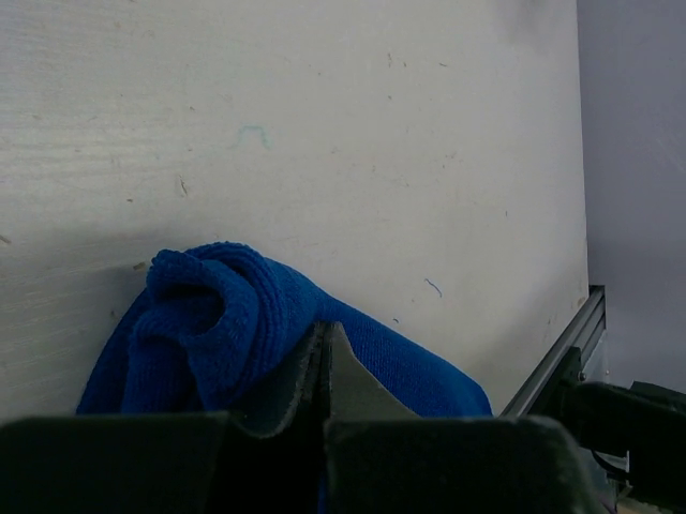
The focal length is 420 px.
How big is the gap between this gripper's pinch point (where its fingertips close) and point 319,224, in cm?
5.5

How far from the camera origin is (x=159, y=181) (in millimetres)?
131

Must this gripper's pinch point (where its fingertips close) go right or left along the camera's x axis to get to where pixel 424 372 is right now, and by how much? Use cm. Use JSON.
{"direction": "right", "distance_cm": 3.9}

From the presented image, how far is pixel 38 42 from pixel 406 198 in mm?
174

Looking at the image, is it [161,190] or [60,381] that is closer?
[60,381]

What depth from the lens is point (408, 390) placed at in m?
0.164

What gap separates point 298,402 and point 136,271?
7.6cm

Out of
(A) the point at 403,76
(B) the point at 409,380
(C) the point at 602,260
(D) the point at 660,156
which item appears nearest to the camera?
(B) the point at 409,380

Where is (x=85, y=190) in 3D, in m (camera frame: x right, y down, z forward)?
(-0.074, -0.020, 0.115)

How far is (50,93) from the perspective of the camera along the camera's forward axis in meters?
0.109

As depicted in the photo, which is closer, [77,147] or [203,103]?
[77,147]

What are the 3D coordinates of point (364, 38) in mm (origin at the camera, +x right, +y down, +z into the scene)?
(8, -112, 209)

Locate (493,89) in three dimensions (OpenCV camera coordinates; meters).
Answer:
(0.115, -0.137, 0.333)

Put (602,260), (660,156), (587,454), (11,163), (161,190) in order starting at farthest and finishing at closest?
(602,260) > (660,156) > (587,454) > (161,190) > (11,163)

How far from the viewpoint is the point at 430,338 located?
10.20 inches

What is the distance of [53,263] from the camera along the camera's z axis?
110 millimetres

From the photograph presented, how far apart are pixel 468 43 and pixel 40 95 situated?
27.7 cm

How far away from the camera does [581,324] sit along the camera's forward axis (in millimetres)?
556

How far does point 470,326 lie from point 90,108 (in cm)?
26.2

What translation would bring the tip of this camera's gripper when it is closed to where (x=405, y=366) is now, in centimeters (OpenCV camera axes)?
(3.0, 1.8, 1.9)

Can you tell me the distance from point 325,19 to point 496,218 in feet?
0.701

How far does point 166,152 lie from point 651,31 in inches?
26.14

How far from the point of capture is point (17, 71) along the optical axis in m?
0.104

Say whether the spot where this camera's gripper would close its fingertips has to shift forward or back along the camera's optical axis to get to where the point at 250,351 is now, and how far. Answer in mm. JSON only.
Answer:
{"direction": "back", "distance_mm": 42}

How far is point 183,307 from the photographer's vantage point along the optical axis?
11.2cm

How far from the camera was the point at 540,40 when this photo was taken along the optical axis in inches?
16.76
